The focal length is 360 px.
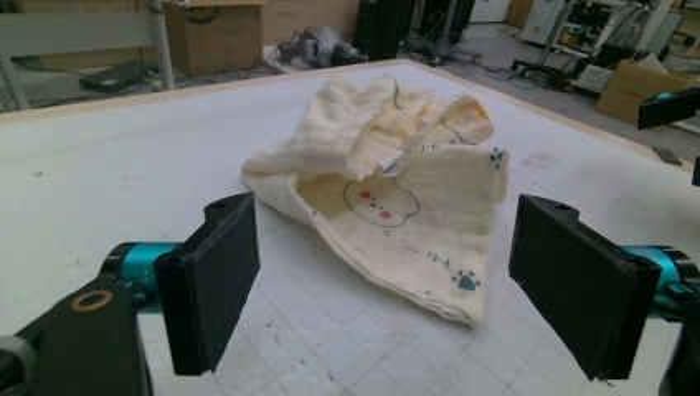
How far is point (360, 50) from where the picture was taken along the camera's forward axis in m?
2.981

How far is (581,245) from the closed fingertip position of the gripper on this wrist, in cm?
5.5

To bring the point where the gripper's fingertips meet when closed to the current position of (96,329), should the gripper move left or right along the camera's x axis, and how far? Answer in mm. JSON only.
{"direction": "left", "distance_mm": 48}

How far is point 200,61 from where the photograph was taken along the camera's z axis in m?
2.210

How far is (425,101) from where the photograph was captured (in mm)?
292

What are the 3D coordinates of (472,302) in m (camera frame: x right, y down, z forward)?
(0.068, 0.058, 0.199)

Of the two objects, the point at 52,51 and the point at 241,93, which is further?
the point at 52,51

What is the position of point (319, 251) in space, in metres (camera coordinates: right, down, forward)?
(-0.019, 0.033, 0.219)

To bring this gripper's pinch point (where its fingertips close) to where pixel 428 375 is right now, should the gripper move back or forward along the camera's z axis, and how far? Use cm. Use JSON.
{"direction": "forward", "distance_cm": 5.1}

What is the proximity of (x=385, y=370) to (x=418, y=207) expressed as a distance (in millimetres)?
120

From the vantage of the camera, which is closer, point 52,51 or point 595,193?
point 595,193

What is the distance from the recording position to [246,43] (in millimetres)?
2361

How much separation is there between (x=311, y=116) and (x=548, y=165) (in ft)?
0.848

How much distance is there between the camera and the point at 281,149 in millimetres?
232

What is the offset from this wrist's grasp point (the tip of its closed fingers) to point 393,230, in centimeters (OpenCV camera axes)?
(2.0, 1.4, 13.1)

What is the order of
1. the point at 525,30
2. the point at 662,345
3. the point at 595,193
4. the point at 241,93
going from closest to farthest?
1. the point at 662,345
2. the point at 595,193
3. the point at 241,93
4. the point at 525,30

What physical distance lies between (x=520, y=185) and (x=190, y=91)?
1.165 feet

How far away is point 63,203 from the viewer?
8.82 inches

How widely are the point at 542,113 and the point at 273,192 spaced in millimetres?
477

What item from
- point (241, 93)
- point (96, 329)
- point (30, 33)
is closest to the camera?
point (96, 329)

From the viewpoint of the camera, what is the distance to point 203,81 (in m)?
2.177

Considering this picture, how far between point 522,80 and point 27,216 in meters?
3.520

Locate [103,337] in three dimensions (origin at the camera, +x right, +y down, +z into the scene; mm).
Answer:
(-36, 21, 52)

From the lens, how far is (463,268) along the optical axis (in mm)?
223

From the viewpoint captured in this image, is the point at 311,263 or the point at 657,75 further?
the point at 657,75

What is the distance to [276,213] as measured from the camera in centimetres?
24.3
